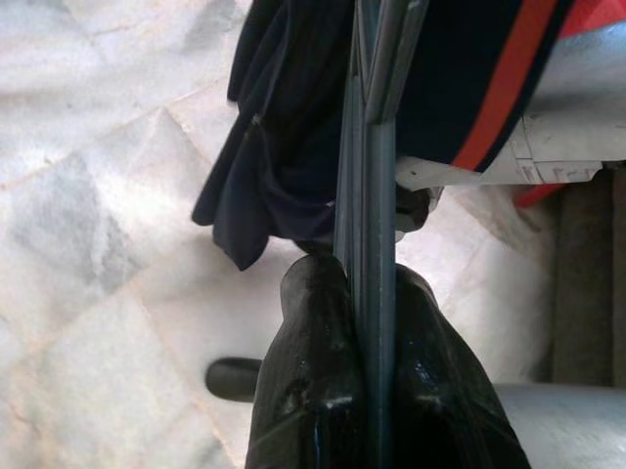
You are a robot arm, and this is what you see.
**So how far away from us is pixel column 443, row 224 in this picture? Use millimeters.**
902 mm

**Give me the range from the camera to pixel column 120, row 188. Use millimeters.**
724 mm

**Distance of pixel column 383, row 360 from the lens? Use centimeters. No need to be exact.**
6 cm

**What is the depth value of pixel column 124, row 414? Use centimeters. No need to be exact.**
63 cm

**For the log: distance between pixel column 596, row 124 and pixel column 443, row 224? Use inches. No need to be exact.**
27 in

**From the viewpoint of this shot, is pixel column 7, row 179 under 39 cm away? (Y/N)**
N

